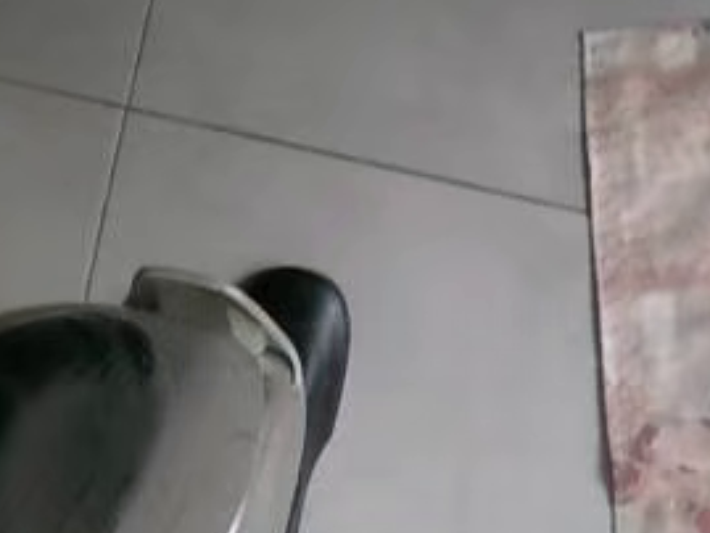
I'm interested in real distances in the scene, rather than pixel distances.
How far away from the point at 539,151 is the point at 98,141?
0.878ft

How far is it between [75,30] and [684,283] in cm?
40.0

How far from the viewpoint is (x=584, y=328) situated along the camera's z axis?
0.642 m

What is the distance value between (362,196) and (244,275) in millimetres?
86

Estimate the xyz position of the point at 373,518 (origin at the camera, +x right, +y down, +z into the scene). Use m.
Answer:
(0.012, 0.153, 0.652)

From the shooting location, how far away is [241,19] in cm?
64.7

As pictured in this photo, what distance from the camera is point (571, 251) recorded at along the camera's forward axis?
25.24 inches

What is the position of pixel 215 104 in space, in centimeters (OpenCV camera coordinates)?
(-8.4, -9.9, 65.0)

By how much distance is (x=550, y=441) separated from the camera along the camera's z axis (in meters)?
0.644

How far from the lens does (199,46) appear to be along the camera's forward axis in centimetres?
64.9

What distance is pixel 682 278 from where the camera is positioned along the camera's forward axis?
0.637 meters

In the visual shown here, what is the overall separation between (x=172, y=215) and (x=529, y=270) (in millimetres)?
218

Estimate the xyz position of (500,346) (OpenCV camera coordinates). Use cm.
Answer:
(8.8, 4.9, 64.5)

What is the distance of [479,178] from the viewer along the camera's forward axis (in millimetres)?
643

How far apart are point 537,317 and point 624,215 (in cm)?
8.1

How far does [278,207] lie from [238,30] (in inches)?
4.32

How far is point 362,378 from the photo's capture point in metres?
0.650

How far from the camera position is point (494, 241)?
0.644m
